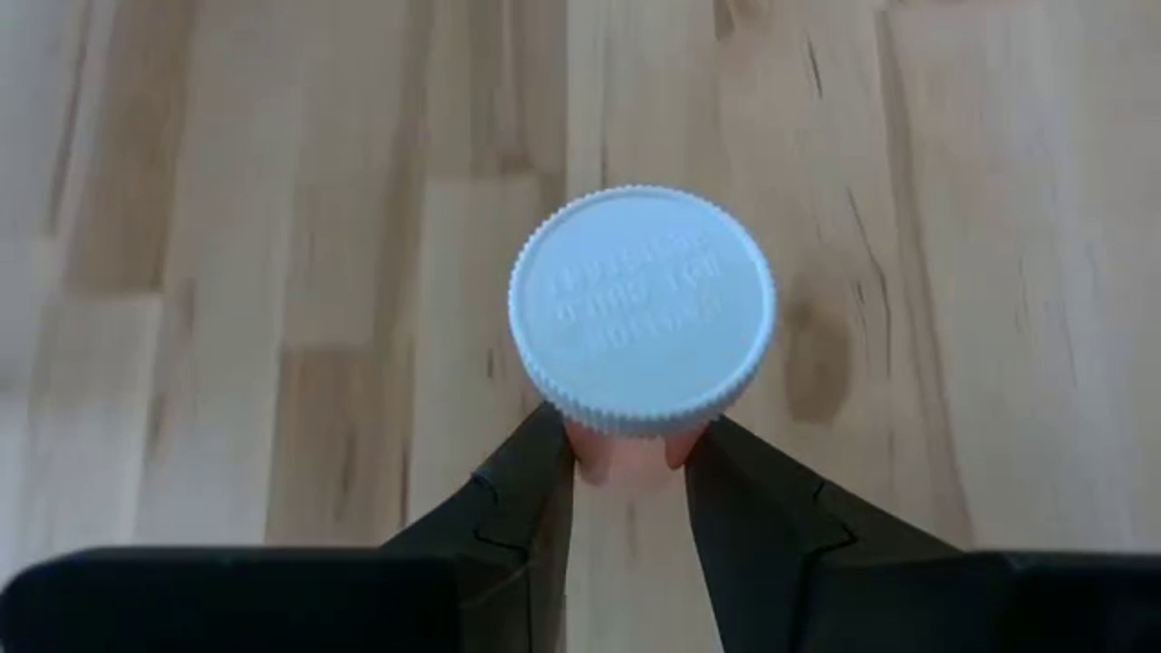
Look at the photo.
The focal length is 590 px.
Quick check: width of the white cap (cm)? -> ~2.7 centimetres
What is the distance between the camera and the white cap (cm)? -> ~6.1 centimetres
